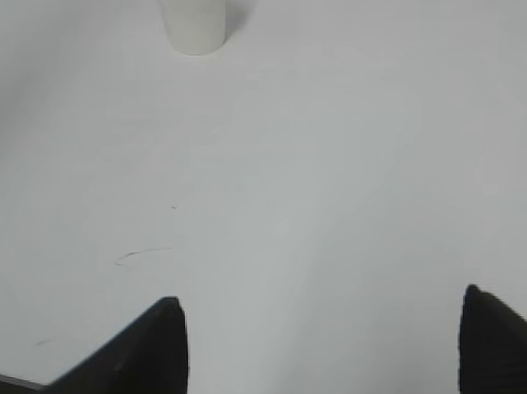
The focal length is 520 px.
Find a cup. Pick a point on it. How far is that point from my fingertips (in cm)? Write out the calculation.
Where the fingertips would meet: at (324, 324), depth ≈ 12.1 cm
Cup: at (194, 14), depth ≈ 45.8 cm
Ahead = object depth − fingertip depth = 45.8 − 12.1 = 33.7 cm
Right of the fingertips ≈ -11.6 cm
Down from the fingertips ≈ -20.0 cm
Total distance = √(ahead² + right² + down²) = √(33.7² + (-11.6)² + (-20.0)²) = 40.9 cm
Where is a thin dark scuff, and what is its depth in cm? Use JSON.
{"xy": [143, 253], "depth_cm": 37.0}
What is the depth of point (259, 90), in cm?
48.6
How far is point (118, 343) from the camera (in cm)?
9.6
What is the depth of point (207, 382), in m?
0.322
